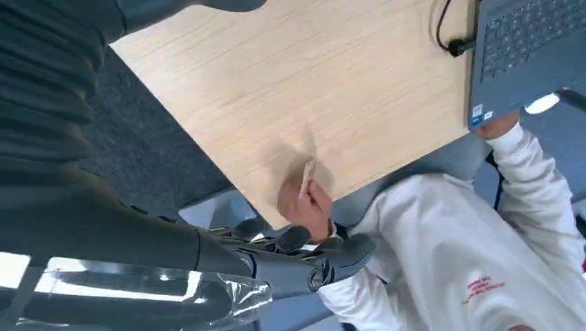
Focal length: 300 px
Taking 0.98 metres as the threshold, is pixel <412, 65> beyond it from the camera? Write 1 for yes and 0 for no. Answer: 0
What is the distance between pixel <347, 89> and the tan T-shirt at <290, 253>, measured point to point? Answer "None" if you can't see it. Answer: None
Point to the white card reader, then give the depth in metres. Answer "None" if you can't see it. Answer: None
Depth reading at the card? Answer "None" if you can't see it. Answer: 0.516 metres, roughly.
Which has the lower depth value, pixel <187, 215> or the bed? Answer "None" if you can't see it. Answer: None
